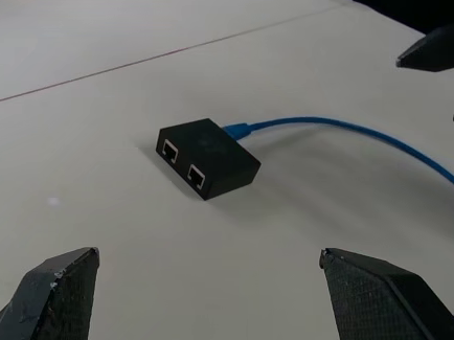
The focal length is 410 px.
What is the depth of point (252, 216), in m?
0.253
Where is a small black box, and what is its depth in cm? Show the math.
Position in the image: (211, 162)
Edge pixels: (174, 127), (238, 186)
Span in pixels = sqrt((238 - 174)**2 + (186 - 127)**2) = 87 px
Physical span ~ 5.7 cm
Distance = focal length * physical span / span in pixels = 410 * 5.7 / 87 = 26.9 cm
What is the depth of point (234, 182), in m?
0.259
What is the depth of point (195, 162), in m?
0.247
